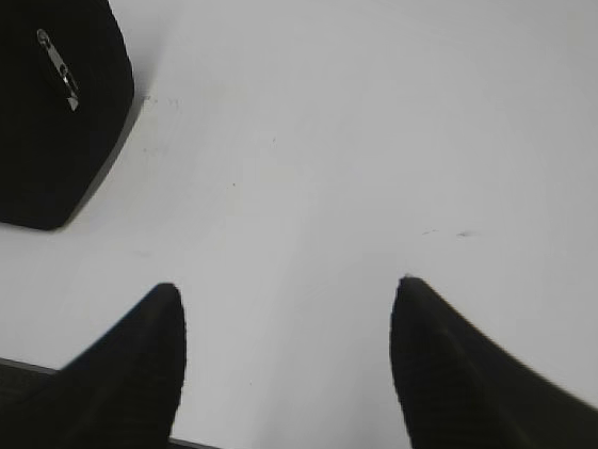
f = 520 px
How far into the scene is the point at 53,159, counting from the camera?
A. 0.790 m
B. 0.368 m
B
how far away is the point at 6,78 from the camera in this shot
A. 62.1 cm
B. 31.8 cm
B
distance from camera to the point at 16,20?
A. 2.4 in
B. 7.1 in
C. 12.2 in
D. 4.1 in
C
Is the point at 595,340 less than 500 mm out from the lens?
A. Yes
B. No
A
